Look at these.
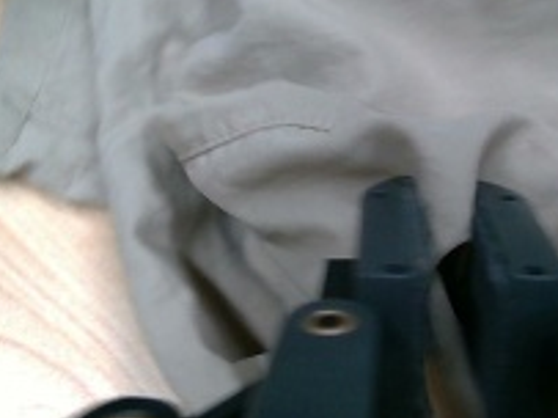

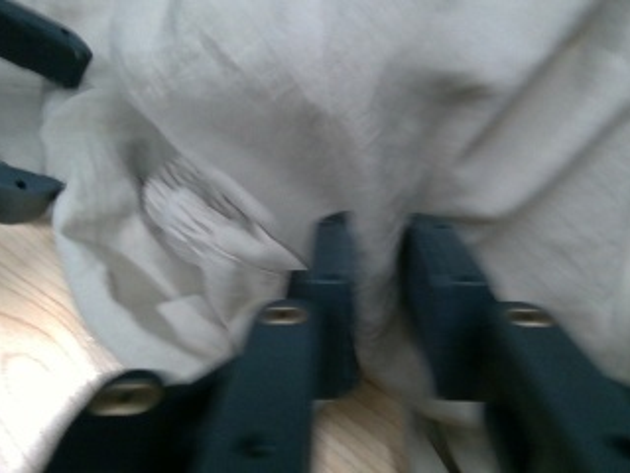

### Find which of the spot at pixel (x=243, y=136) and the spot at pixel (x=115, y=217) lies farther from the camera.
the spot at pixel (x=115, y=217)

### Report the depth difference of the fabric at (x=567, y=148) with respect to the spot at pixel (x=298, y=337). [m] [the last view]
approx. 0.062 meters

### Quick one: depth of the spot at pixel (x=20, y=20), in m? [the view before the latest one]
approx. 0.218 meters

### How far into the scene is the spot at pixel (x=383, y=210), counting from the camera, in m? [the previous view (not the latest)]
approx. 0.096 meters

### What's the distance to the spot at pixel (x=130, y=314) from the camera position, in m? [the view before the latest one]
approx. 0.165 meters

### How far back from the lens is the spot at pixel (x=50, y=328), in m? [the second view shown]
approx. 0.154 meters

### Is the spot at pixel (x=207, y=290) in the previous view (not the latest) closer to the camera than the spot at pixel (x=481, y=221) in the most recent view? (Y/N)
N

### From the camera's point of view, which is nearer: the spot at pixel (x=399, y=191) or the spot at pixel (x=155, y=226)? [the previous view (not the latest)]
the spot at pixel (x=399, y=191)

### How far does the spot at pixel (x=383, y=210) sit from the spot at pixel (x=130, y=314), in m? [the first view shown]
approx. 0.092 meters

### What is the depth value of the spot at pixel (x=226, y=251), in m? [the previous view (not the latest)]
approx. 0.155 meters

